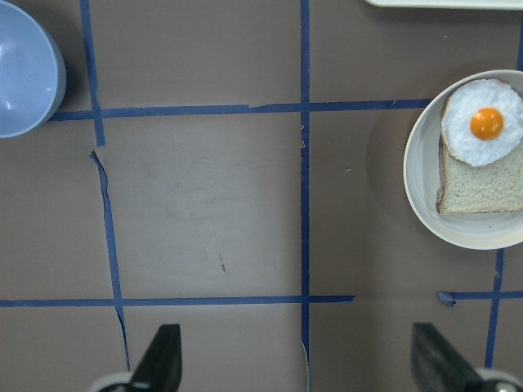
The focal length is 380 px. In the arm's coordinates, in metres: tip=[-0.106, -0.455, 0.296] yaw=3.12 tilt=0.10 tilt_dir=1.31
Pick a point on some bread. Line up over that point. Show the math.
Bread: pixel (491, 188)
Spot straight below the gripper: (280, 194)
Error right in the picture ≈ 0.243 m
Error up in the picture ≈ 0.011 m
Picture right, in the arm's axes = (cos(yaw), sin(yaw)) = (cos(3.12), sin(3.12)) = (-1.000, 0.022)
Picture up, in the arm's axes = (-sin(yaw), cos(yaw)) = (-0.022, -1.000)
Move = error right × picture right + error up × picture up = 0.243 × (-1.000, 0.022) + 0.011 × (-0.022, -1.000) = (-0.243, -0.006) m
New position = tip + move = (-0.106, -0.455) + (-0.243, -0.006) = (-0.349, -0.461) m
Length of the move = √((-0.243)² + (-0.006)²) = 0.243 m
Lined up before moving (within 0.02 m)? 0.243 ≥ 0.02, so no
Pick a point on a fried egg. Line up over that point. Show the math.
Fried egg: pixel (482, 120)
Spot straight below the gripper: (280, 194)
Error right in the picture ≈ 0.215 m
Error up in the picture ≈ 0.088 m
Picture right, in the arm's axes = (cos(yaw), sin(yaw)) = (cos(3.12), sin(3.12)) = (-1.000, 0.022)
Picture up, in the arm's axes = (-sin(yaw), cos(yaw)) = (-0.022, -1.000)
Move = error right × picture right + error up × picture up = 0.215 × (-1.000, 0.022) + 0.088 × (-0.022, -1.000) = (-0.217, -0.083) m
New position = tip + move = (-0.106, -0.455) + (-0.217, -0.083) = (-0.323, -0.538) m
Length of the move = √((-0.217)² + (-0.083)²) = 0.232 m
Lined up before moving (within 0.02 m)? 0.232 ≥ 0.02, so no
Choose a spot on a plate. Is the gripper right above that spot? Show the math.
Plate: pixel (494, 230)
Spot straight below the gripper: (280, 194)
Error right in the picture ≈ 0.258 m
Error up in the picture ≈ -0.043 m
Picture right, in the arm's axes = (cos(yaw), sin(yaw)) = (cos(3.12), sin(3.12)) = (-1.000, 0.022)
Picture up, in the arm's axes = (-sin(yaw), cos(yaw)) = (-0.022, -1.000)
Move = error right × picture right + error up × picture up = 0.258 × (-1.000, 0.022) + (-0.043) × (-0.022, -1.000) = (-0.257, 0.049) m
New position = tip + move = (-0.106, -0.455) + (-0.257, 0.049) = (-0.363, -0.406) m
Length of the move = √((-0.257)² + 0.049²) = 0.262 m
Lined up (within 0.02 m)? 0.262 ≥ 0.02, so no
